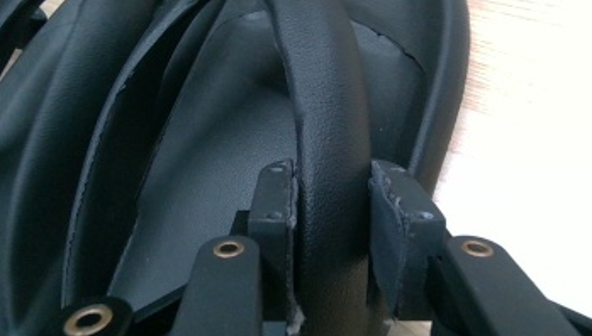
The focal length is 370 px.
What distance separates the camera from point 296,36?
9.1cm

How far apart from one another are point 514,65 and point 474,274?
11.5 cm

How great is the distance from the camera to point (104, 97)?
13.8 cm

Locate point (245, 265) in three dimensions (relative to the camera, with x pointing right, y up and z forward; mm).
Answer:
(-9, -17, 63)

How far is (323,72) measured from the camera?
3.49 inches

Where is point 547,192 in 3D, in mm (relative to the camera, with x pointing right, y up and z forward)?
(85, -8, 122)

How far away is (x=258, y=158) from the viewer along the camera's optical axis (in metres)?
0.150

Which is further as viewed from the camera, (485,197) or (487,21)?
(487,21)

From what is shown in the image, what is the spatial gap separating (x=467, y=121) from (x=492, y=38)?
0.129 ft

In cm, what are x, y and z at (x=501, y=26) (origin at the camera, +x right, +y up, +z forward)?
(8.4, 5.8, 14.9)

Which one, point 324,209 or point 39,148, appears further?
point 39,148

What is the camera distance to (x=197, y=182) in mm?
157

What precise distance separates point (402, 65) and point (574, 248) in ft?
0.272

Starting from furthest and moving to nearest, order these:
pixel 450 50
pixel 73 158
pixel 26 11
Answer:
pixel 26 11 → pixel 73 158 → pixel 450 50

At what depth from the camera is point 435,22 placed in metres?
0.123

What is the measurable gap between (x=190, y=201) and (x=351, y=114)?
92 millimetres

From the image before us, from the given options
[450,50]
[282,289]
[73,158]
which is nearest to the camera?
[282,289]

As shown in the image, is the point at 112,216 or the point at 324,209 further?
the point at 112,216

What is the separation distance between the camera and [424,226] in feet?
0.221

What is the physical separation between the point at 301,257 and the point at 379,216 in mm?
19

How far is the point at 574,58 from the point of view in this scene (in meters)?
0.136

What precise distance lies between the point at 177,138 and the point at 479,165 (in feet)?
0.414

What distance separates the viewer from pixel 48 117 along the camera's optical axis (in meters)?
0.129
